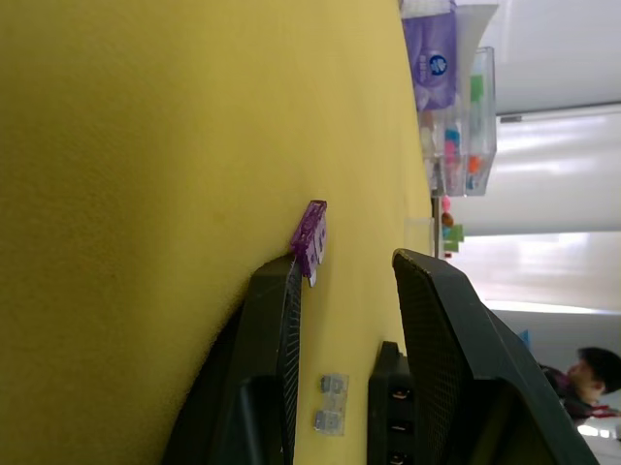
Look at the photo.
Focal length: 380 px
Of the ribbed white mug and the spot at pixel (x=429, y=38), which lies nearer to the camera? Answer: The camera can't see the ribbed white mug from here.
